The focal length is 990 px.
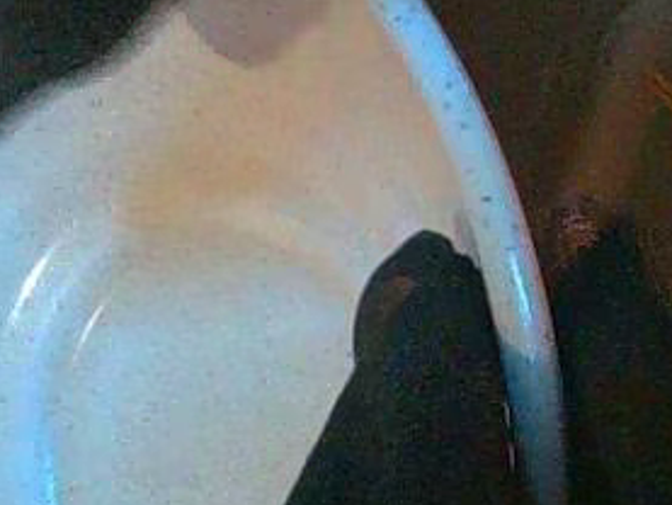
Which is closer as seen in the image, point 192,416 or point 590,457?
point 590,457

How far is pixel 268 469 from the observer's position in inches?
5.54

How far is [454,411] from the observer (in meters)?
0.068

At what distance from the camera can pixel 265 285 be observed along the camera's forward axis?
13.9 cm

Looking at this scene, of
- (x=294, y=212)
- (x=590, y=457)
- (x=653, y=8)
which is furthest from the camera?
(x=653, y=8)

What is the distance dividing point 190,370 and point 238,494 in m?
0.020

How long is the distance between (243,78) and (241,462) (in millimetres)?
55

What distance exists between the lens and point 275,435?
140mm

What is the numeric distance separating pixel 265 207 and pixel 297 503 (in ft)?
0.238

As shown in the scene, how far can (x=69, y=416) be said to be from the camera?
6.53 inches

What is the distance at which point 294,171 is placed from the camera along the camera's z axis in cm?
13.0

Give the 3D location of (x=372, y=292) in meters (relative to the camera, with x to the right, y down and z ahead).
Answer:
(0.003, 0.003, 0.083)

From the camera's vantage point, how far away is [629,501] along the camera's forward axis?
6.3cm

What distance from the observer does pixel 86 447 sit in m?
0.163

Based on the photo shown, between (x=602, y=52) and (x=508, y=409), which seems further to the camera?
(x=602, y=52)

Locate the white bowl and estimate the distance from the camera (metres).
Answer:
[110, 455], 0.160 metres

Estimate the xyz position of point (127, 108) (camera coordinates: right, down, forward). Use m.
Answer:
(-0.030, -0.021, 0.146)
